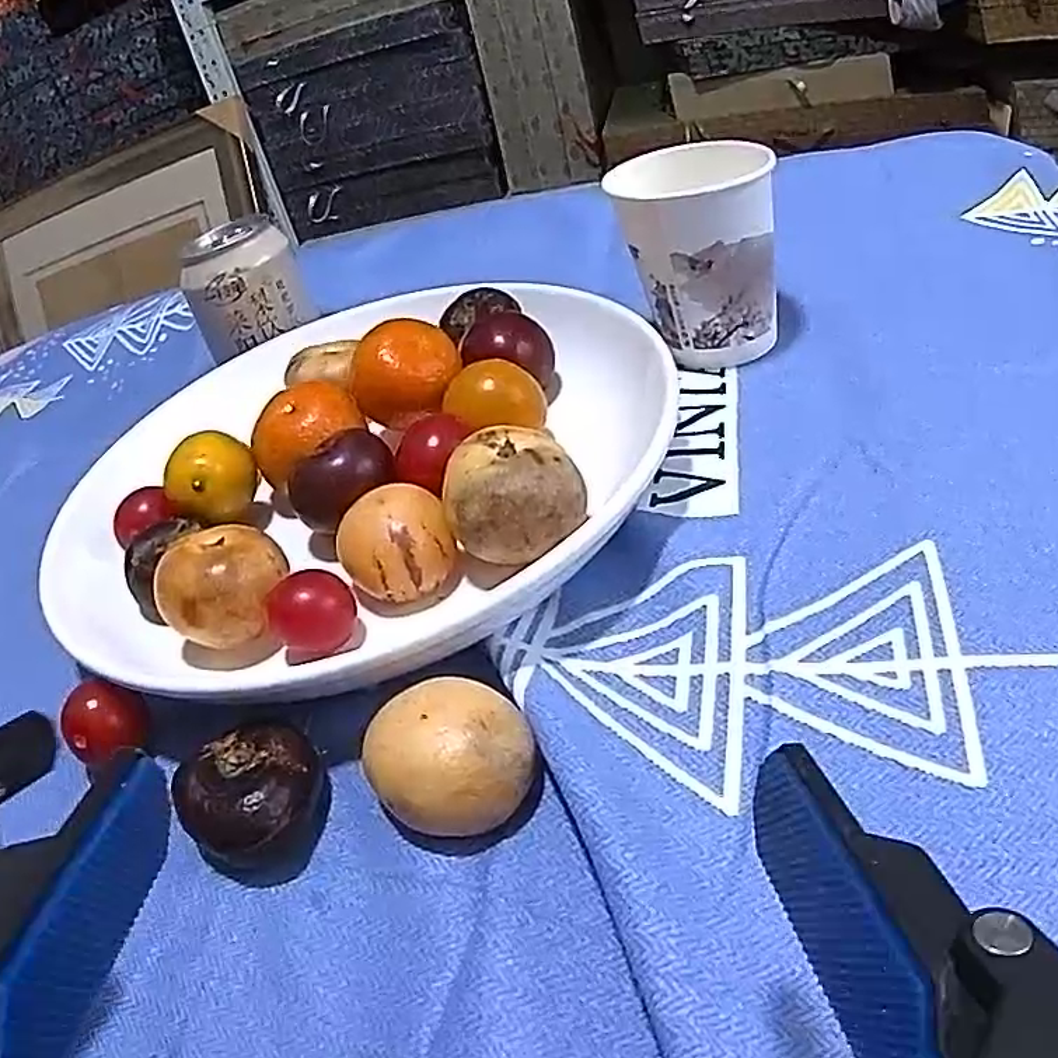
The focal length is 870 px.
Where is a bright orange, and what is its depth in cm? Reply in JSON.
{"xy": [300, 415], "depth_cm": 32.1}
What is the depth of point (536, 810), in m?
0.211
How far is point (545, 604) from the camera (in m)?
0.270
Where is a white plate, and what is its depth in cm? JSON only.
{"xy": [611, 415], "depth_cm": 32.1}
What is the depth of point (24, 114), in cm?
140.9
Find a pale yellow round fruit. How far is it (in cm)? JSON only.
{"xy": [447, 757], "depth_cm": 19.9}
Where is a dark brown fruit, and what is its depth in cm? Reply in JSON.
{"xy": [252, 782], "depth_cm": 21.2}
